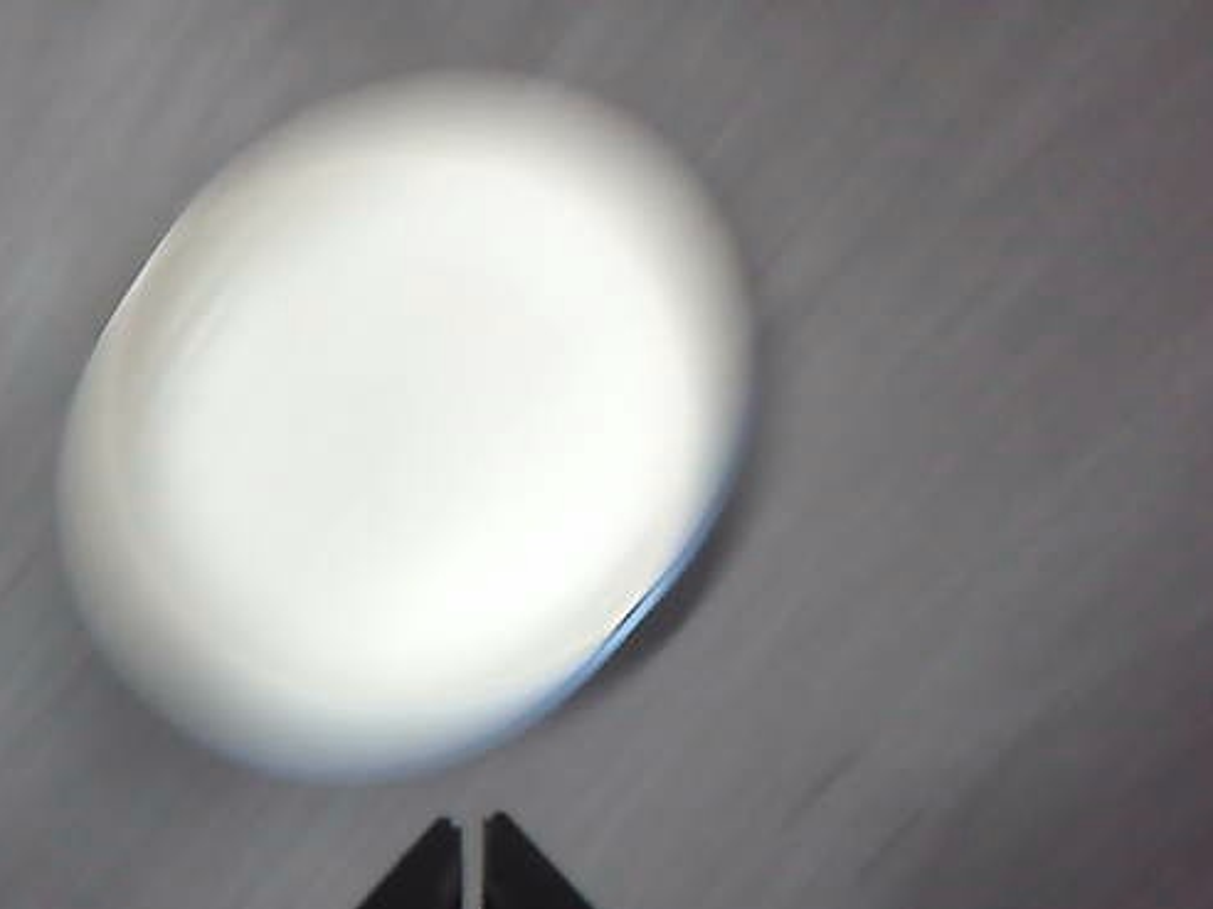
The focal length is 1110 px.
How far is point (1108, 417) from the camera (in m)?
0.354
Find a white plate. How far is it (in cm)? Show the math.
Position in the image: (405, 420)
Endpoints: (175, 717), (638, 128)
Apparent size = √((638 - 175)² + (717 - 128)²) = 749 px
Actual size ≈ 27.8 cm
Depth = focal length × actual size / apparent size = 1110 × 27.8 / 749 = 41.2 cm
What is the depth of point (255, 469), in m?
0.384
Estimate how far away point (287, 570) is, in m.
0.368
